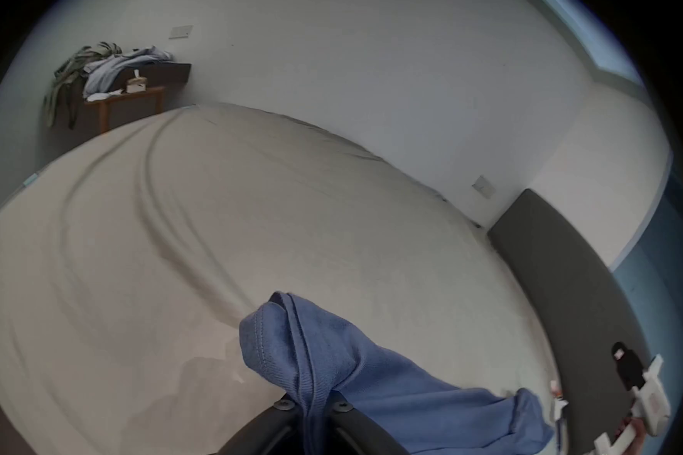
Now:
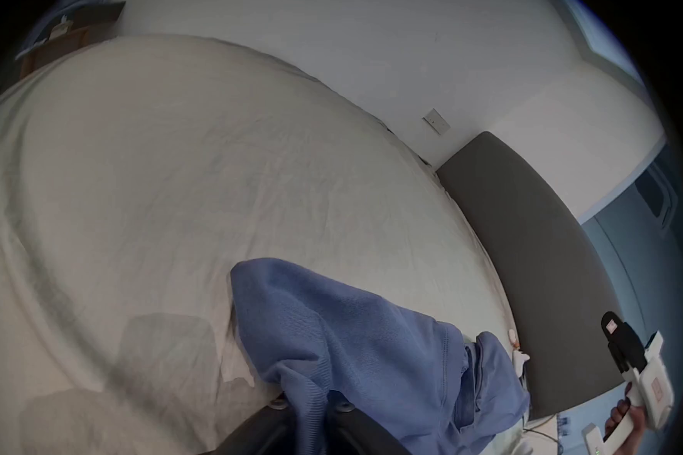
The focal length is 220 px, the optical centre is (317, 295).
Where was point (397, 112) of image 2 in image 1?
[450, 182]
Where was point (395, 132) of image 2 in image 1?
[450, 201]
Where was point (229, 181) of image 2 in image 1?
[388, 316]
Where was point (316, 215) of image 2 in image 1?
[427, 330]
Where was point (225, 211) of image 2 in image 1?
[393, 338]
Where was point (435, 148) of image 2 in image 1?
[486, 211]
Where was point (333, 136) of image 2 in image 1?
[419, 246]
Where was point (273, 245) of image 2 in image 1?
[415, 355]
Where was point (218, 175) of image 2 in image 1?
[383, 312]
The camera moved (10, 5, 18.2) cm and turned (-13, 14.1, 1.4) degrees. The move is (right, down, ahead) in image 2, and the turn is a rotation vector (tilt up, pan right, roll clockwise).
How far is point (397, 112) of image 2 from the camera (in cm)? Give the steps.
Match in image 1: (450, 182)
Lens distortion: too large to triangulate
Estimated depth ≈ 88.7 cm
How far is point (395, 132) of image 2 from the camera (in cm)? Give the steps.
Match in image 1: (450, 201)
Lens distortion: too large to triangulate
Estimated depth ≈ 100.1 cm
